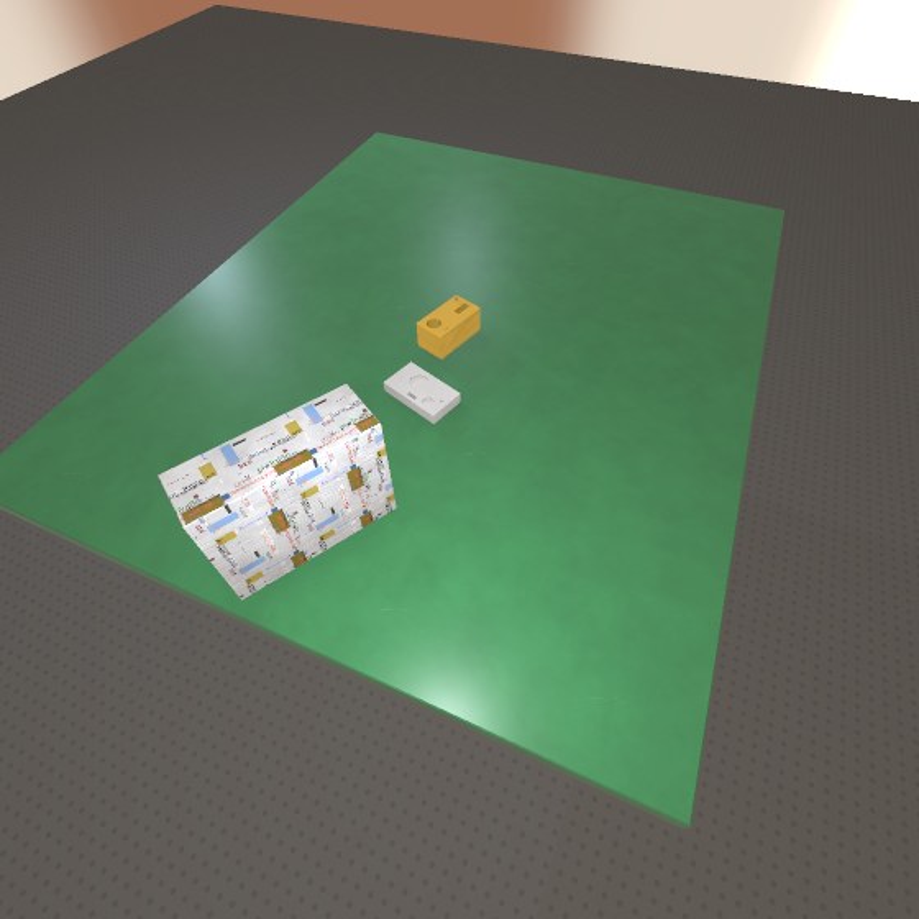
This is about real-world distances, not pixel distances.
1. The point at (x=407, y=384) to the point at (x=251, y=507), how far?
400 mm
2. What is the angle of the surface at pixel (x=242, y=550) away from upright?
0°
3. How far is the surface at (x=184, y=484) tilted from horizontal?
0°
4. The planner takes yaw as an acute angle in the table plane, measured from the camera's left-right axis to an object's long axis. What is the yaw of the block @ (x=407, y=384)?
42°
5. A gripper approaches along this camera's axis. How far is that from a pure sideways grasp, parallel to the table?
53°
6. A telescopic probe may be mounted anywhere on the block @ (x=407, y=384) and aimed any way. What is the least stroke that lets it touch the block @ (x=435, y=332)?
56 mm
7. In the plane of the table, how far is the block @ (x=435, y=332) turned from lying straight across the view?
49°
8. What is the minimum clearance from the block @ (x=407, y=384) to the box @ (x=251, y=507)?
140 mm
